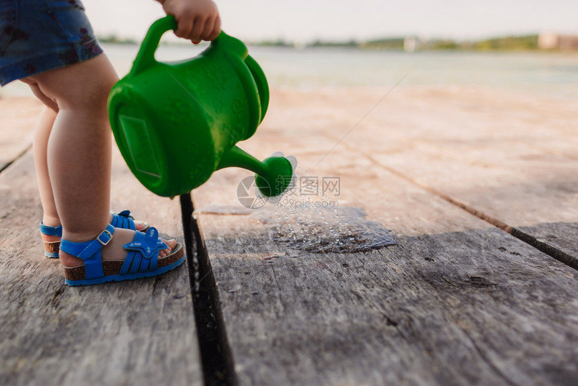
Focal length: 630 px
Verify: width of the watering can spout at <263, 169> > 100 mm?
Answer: no
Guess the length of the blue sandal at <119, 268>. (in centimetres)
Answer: 15.1 cm
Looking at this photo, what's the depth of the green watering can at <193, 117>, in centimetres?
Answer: 69.7 cm
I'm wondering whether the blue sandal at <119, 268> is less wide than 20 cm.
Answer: yes
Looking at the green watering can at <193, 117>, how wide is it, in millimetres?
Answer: 223 mm
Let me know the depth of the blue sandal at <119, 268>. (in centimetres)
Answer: 79.6 cm
